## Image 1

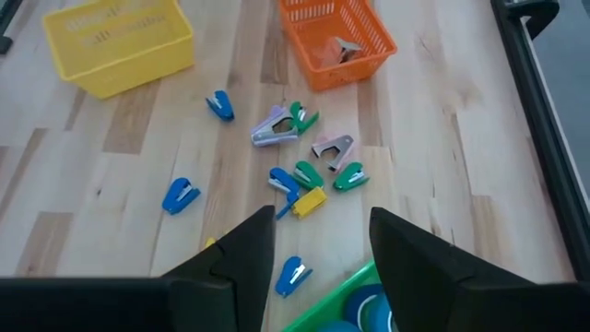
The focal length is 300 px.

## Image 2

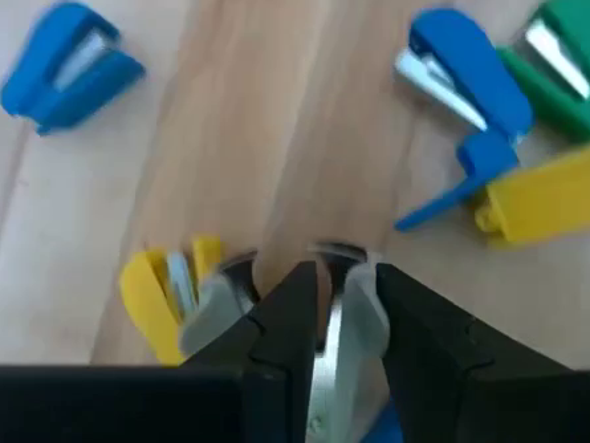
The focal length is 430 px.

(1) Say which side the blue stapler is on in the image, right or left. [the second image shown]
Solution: Left.
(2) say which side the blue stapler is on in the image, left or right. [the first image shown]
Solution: Left.
